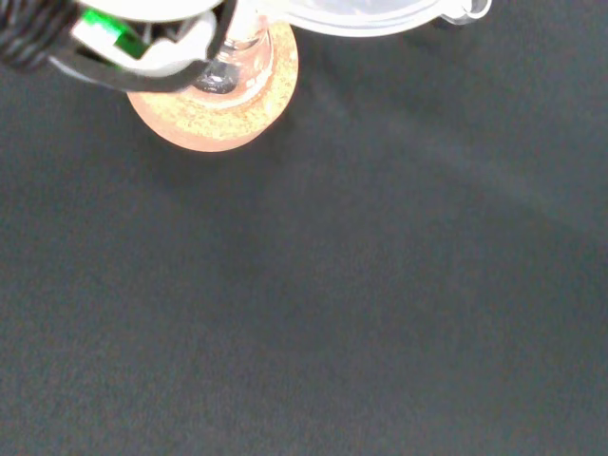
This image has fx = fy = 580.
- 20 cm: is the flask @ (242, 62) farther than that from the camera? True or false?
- true
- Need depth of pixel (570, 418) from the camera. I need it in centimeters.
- approx. 34.7 cm
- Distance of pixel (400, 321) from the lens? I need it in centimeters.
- approx. 31.6 cm
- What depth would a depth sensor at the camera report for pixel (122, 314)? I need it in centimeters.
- approx. 27.1 cm
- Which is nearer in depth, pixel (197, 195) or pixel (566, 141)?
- pixel (197, 195)
